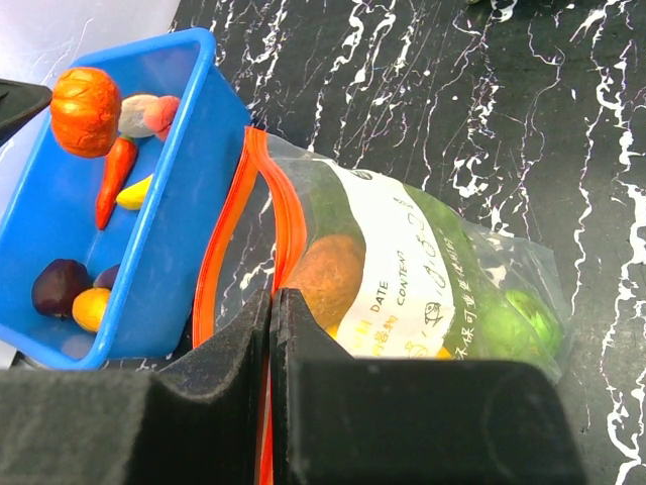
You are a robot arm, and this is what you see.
deeper of the spot at pixel (212, 65) and the spot at pixel (426, 441): the spot at pixel (212, 65)
the spot at pixel (146, 390) range from camera: 4 centimeters
the spot at pixel (529, 31) z distance from camera: 43 centimeters
